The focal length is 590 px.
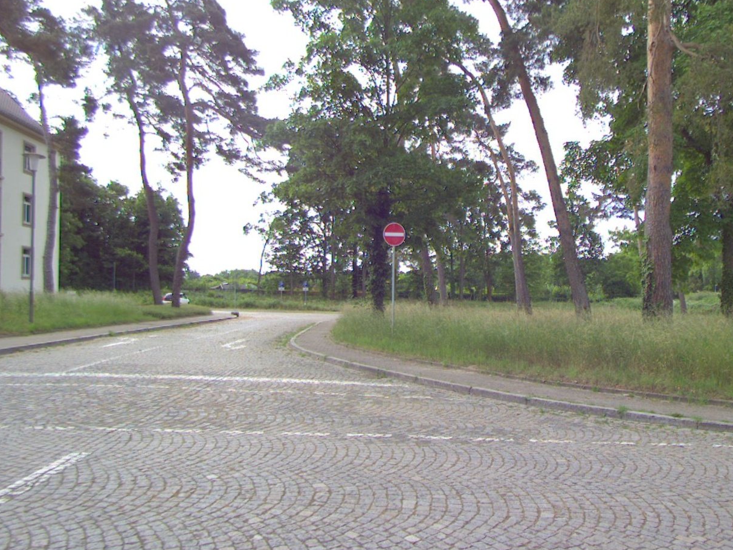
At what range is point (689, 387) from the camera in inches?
359

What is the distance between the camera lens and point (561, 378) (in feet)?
34.1

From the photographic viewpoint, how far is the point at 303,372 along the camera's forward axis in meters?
11.6

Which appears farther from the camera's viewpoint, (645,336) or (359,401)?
(645,336)

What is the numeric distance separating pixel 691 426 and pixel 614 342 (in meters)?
3.38

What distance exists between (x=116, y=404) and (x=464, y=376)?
5.94 m

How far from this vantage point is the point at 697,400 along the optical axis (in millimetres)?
8863

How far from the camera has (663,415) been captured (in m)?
7.98

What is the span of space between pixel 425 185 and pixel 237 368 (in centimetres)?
1097

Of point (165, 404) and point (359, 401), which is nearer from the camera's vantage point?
point (165, 404)

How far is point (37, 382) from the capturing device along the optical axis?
31.1ft

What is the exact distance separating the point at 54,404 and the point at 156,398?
4.03 feet

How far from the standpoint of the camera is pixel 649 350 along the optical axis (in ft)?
32.7

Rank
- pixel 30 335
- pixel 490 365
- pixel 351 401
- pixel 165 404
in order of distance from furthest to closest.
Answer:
pixel 30 335
pixel 490 365
pixel 351 401
pixel 165 404

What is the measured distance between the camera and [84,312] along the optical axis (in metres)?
23.9

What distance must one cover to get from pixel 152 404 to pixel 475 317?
7543 millimetres

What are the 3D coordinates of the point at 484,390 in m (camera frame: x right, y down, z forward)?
(2.00, 1.87, 9.91)

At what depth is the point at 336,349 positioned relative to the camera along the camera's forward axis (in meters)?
15.6

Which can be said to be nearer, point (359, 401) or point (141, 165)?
point (359, 401)

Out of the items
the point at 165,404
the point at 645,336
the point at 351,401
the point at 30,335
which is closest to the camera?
the point at 165,404

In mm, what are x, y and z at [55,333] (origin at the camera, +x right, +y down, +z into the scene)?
(-9303, 1717, 18297)

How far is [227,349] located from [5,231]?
106ft

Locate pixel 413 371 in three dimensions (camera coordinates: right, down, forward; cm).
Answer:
(92, 181, 1153)
